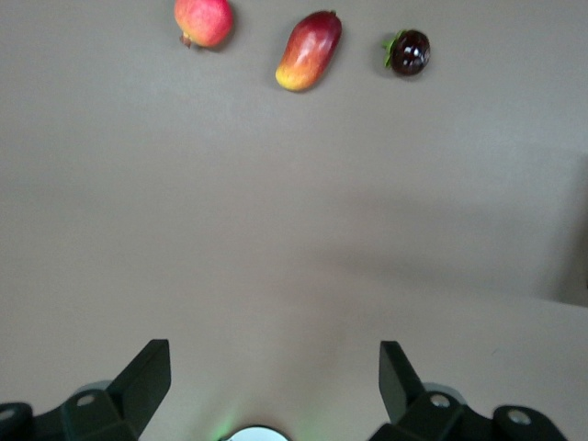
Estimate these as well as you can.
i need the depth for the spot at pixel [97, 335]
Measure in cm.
68.9 cm
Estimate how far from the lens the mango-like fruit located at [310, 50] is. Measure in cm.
49.9 cm
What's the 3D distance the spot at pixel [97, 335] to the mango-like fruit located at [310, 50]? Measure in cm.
64.5 cm
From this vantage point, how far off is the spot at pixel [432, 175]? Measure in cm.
58.1 cm
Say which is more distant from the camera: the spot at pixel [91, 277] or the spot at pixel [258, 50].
The spot at pixel [91, 277]
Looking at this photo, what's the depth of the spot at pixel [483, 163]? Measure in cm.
57.2 cm
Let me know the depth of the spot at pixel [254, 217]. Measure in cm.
61.5 cm
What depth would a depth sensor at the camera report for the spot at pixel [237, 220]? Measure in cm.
61.8 cm
